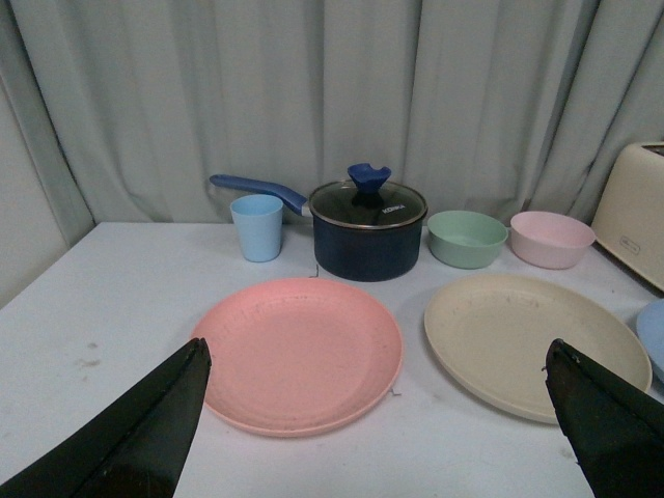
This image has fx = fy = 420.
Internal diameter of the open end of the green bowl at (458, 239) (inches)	4.3 in
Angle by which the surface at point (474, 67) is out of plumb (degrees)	7 deg
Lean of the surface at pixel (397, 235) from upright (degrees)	7 deg
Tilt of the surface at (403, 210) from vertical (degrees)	80 deg
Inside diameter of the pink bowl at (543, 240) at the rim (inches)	4.4 in
